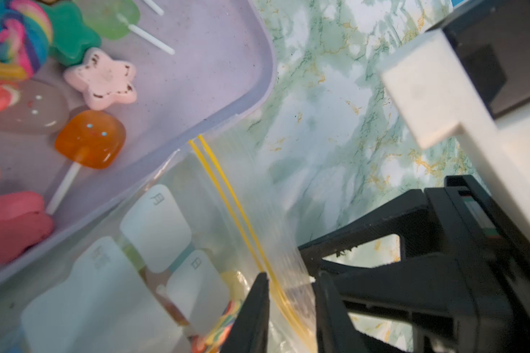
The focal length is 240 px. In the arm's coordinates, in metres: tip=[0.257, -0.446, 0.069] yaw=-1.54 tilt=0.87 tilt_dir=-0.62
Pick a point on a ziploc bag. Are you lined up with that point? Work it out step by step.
Ziploc bag: at (141, 307)
Spot straight below the gripper: (235, 259)
Offset right in the picture ~ -0.049 m
Offset up in the picture ~ 0.000 m
Picture right, in the arm's axes = (cos(yaw), sin(yaw)) = (cos(-1.54), sin(-1.54)) = (0.031, -1.000)
Picture up, in the arm's axes = (-sin(yaw), cos(yaw)) = (1.000, 0.031)
Move = offset right * picture right + offset up * picture up = -0.049 * (0.031, -1.000) + 0.000 * (1.000, 0.031) = (-0.002, 0.049) m
New position = tip + move = (0.257, -0.446) + (-0.002, 0.049) = (0.255, -0.397) m
Length of the move = sqrt((-0.002)**2 + 0.049**2) = 0.049 m
Lined up (within 0.02 m)? 0.049 >= 0.02, so no
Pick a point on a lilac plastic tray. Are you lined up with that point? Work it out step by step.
Lilac plastic tray: at (201, 86)
Spot straight below the gripper: (235, 259)
Offset right in the picture ~ -0.026 m
Offset up in the picture ~ 0.090 m
Picture right, in the arm's axes = (cos(yaw), sin(yaw)) = (cos(-1.54), sin(-1.54)) = (0.031, -1.000)
Picture up, in the arm's axes = (-sin(yaw), cos(yaw)) = (1.000, 0.031)
Move = offset right * picture right + offset up * picture up = -0.026 * (0.031, -1.000) + 0.090 * (1.000, 0.031) = (0.089, 0.029) m
New position = tip + move = (0.257, -0.446) + (0.089, 0.029) = (0.346, -0.417) m
Length of the move = sqrt(0.089**2 + 0.029**2) = 0.094 m
Lined up (within 0.02 m)? 0.094 >= 0.02, so no
